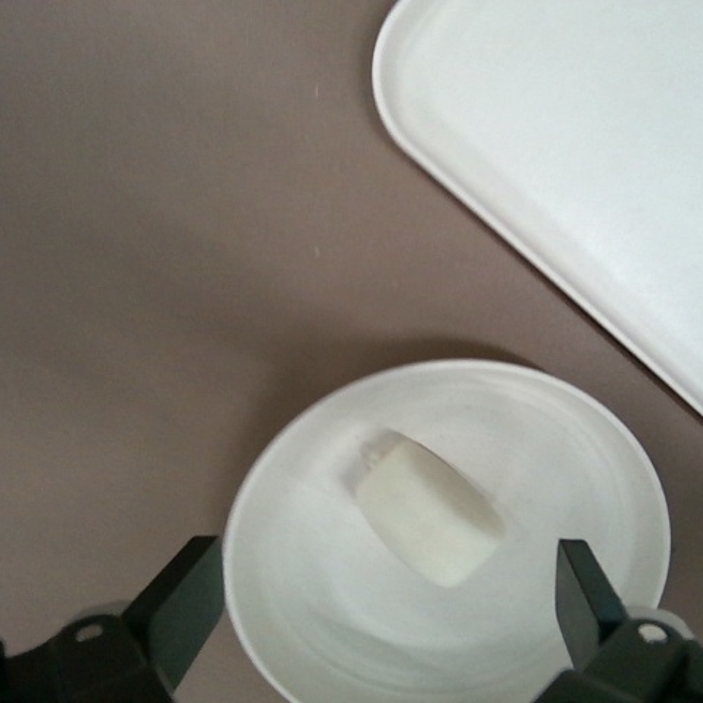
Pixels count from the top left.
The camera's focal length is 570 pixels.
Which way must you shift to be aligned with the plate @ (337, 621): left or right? left
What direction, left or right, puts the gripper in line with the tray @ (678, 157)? right
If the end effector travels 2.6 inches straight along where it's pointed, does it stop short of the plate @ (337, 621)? Yes
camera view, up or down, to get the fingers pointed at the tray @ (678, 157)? up
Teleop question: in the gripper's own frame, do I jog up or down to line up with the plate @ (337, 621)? down
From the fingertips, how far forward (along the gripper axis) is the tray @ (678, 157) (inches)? 3.1
